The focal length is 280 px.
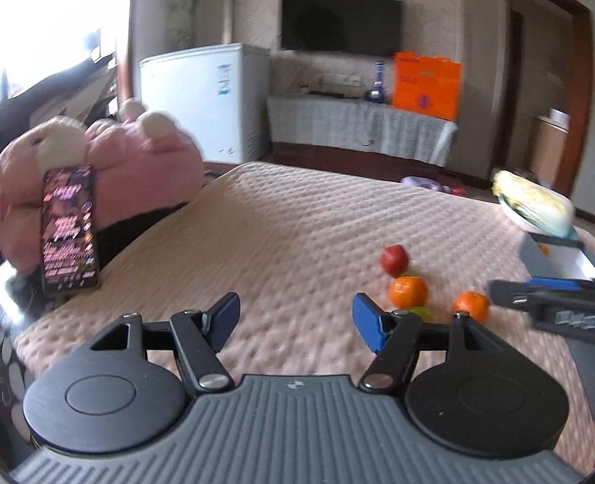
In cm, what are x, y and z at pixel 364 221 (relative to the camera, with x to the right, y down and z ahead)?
(10.1, -1.8, 40.6)

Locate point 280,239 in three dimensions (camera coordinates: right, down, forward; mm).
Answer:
(-20, 7, 356)

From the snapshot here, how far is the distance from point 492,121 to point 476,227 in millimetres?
1920

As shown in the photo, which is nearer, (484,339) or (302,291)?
(484,339)

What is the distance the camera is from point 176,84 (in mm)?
1564

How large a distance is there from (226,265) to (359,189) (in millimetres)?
303

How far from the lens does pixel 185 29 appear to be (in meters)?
1.80

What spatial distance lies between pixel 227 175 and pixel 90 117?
2.662ft

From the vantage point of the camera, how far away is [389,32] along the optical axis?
59.93 inches

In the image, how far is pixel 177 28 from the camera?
1757 mm

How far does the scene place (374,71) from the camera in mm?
1758

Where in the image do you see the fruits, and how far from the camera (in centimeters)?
(408, 290), 24.1 centimeters

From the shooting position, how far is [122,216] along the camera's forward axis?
1.007 feet

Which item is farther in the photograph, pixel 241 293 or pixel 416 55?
pixel 416 55

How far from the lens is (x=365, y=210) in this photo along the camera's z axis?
434 millimetres

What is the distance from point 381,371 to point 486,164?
2389 millimetres

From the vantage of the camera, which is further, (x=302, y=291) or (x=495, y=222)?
(x=495, y=222)

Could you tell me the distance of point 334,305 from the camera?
0.26 m
